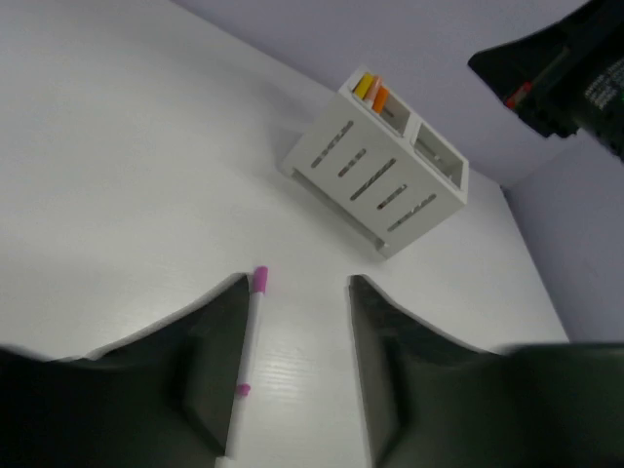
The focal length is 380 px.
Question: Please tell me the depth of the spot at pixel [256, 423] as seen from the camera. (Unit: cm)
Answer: 30.3 centimeters or so.

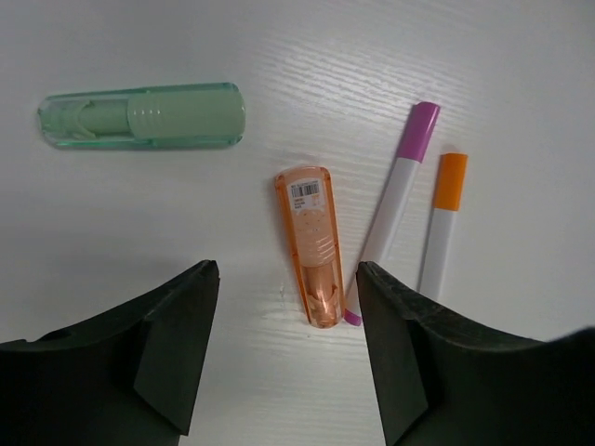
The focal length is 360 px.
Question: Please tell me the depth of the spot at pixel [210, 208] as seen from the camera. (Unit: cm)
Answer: 17.7 centimeters or so.

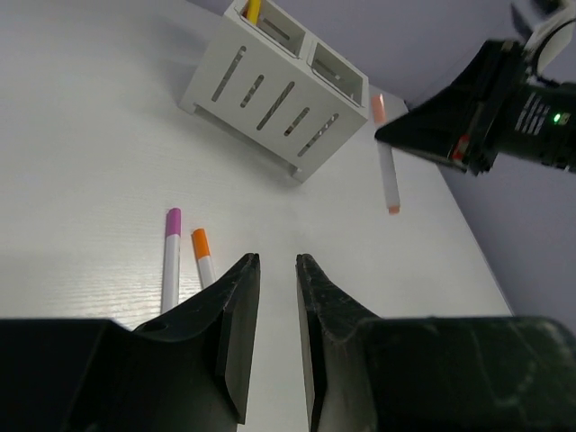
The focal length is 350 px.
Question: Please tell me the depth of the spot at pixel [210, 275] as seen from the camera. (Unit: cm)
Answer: 33.1 centimeters or so.

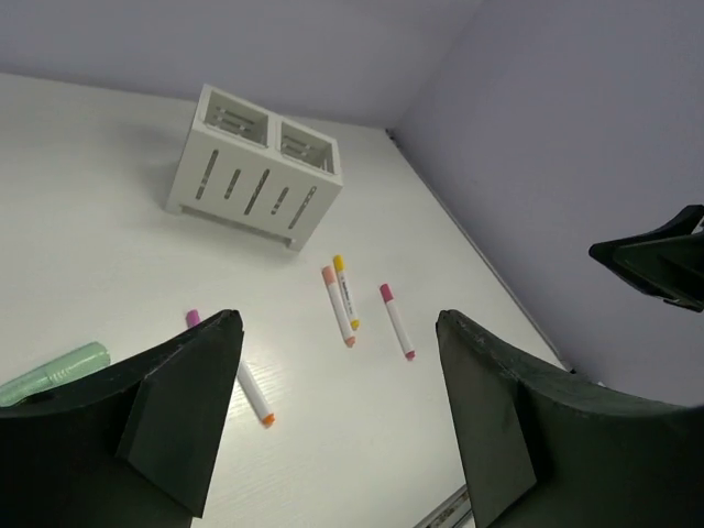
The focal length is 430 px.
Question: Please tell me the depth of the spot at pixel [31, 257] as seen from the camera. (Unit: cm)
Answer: 41.6 centimeters or so.

